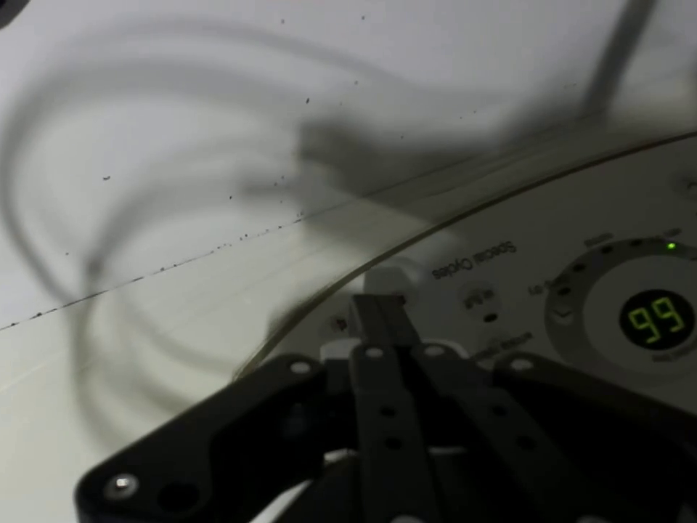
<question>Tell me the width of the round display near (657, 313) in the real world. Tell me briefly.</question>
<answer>Approximately 32 mm.</answer>
